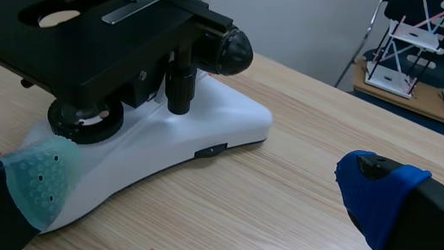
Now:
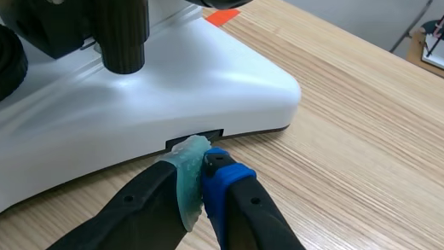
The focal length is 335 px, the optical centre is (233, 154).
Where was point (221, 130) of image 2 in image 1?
[226, 144]
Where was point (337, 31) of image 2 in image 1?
[292, 72]
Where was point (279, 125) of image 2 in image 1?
[260, 138]
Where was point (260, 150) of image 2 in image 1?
[250, 155]
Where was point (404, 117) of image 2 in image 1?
[340, 128]
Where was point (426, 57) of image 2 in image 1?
[368, 80]
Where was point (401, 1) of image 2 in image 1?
[346, 34]
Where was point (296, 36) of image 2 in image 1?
[265, 78]
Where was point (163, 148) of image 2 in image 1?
[192, 156]
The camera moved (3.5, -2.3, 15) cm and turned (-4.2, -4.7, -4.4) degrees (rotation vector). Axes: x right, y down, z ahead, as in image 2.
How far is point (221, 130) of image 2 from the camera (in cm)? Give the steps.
Same point in image 1: (226, 144)
Lens distortion: small
With the camera's turn undone = (226, 144) rotated by (4.2, 4.7, 4.4) degrees = (255, 120)
Disparity in x = 255 - 221 = 34 px
Pixels from centre = 255 - 233 = 22 px
Depth = (focal length × move right - pixels from centre × move ahead) / disparity = (335 × 3.5 - 22 × 15) / 34 = (1172.5 - 330) / 34 = 842.5 / 34 = 24.8 cm
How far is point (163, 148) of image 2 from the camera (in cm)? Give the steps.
Same point in image 1: (192, 156)
Lens distortion: small
With the camera's turn undone = (192, 156) rotated by (4.2, 4.7, 4.4) degrees = (221, 129)
Disparity in x = 221 - 163 = 58 px
Pixels from centre = 221 - 233 = -12 px
Depth = (focal length × move right - pixels from centre × move ahead) / disparity = (335 × 3.5 - (-12) × 15) / 58 = (1172.5 - (-180)) / 58 = 1352.5 / 58 = 23.3 cm
